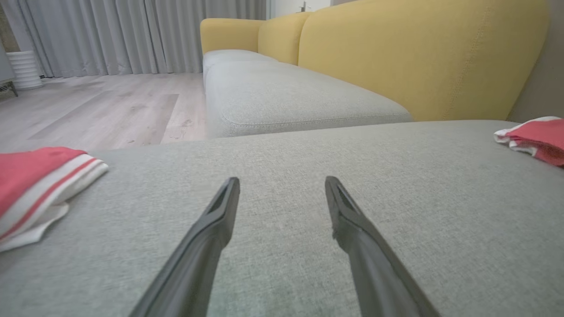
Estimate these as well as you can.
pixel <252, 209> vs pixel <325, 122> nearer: Pixel <252, 209>
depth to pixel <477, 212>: 0.165 m
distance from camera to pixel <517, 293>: 0.112 m
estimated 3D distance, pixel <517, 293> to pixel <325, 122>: 0.449 m
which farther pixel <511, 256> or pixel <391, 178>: Pixel <391, 178>
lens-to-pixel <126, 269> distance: 0.119 m
